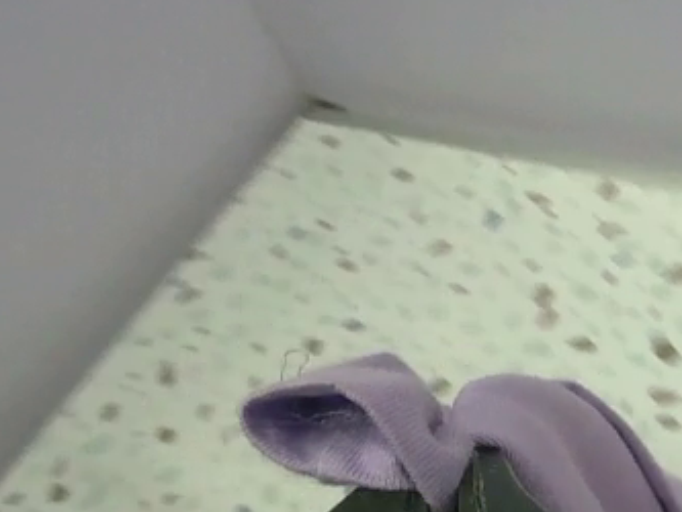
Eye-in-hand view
Camera-to-pixel x=386, y=27 range? Tell me briefly. About 784 millimetres from the camera.
Does pixel x=656, y=257 lie beyond 270 millimetres of the camera? yes
Please tell me whether pixel x=668, y=295 or pixel x=15, y=115 is farther from the camera. Tell me briefly. The more distant is pixel x=15, y=115.
